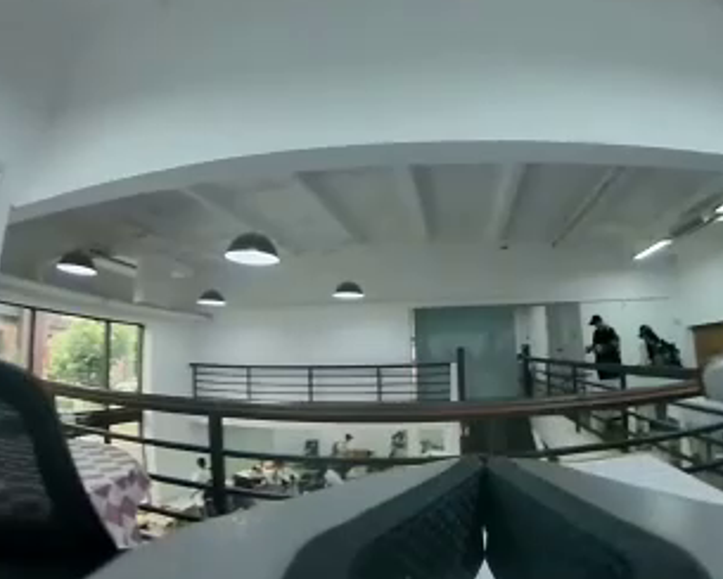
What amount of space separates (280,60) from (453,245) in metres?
4.968

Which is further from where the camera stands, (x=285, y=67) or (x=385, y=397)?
(x=385, y=397)

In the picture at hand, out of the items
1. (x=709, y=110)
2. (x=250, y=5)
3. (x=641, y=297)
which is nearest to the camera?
(x=709, y=110)

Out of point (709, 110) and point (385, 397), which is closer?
point (709, 110)

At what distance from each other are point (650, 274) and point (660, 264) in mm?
299

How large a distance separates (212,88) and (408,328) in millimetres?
5188

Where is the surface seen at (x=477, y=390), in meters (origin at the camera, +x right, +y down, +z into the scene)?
(2.075, 1.902, 6.276)

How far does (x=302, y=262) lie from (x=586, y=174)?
5.115 metres

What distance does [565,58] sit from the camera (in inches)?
57.05

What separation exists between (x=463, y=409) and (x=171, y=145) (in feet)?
6.712

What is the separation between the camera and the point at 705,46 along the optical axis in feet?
4.002

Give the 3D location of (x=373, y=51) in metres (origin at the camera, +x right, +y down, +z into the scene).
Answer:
(0.000, -1.262, 1.735)

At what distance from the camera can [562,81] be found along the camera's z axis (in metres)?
1.434

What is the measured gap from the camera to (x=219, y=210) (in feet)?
16.594

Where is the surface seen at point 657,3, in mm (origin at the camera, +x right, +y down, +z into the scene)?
(1662, -1814, 1323)

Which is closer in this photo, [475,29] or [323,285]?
[475,29]

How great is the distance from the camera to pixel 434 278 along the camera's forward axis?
6334 mm

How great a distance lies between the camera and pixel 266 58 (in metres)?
1.912

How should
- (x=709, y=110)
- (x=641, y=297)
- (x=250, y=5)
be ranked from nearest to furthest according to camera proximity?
(x=709, y=110), (x=250, y=5), (x=641, y=297)

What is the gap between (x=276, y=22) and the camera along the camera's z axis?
1954mm

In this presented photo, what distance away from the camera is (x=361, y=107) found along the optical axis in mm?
1683

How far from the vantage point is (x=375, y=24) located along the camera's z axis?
1.765m

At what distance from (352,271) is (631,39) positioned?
5.709m
